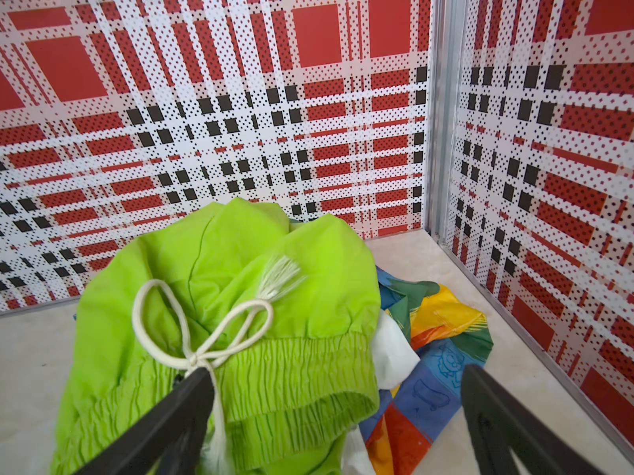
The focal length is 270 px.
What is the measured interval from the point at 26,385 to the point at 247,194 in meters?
0.391

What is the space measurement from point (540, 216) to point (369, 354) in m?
0.284

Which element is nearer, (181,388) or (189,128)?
(181,388)

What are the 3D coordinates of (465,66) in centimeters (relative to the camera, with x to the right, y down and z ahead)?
(23.6, -25.5, 39.8)

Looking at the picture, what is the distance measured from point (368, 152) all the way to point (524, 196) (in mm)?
269

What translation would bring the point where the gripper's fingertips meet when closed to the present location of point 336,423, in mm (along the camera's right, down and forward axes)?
(7, 71, 90)

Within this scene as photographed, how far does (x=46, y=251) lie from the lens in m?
0.550

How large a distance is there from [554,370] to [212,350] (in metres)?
0.397

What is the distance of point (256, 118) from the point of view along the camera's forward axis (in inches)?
18.37

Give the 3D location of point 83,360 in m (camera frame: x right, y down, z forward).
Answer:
(-0.176, 0.087, 0.220)

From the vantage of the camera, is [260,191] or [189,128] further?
[260,191]

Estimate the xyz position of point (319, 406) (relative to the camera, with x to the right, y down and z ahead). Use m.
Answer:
(0.002, 0.111, 0.190)

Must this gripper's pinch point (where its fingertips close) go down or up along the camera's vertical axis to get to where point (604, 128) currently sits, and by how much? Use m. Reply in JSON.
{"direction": "up", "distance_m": 0.142}

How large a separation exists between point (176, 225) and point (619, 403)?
1.583 ft

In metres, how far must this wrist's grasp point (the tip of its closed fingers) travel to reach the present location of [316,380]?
0.099

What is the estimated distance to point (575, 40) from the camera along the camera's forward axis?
0.232 metres

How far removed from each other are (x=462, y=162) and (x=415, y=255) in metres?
0.178

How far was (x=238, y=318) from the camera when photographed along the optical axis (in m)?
0.206

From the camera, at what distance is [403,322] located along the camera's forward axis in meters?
0.252

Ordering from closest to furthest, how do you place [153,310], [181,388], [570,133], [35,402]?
[181,388] → [153,310] → [570,133] → [35,402]

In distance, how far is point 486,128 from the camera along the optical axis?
14.83 inches

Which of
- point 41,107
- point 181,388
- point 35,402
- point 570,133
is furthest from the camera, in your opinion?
point 41,107

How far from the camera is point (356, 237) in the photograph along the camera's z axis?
26.4 centimetres

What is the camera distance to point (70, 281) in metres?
0.588

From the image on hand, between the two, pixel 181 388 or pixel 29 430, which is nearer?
pixel 181 388

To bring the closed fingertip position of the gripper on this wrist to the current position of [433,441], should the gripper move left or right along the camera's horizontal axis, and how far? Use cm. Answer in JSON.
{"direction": "right", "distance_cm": 10.1}

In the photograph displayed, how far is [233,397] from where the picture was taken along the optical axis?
185mm
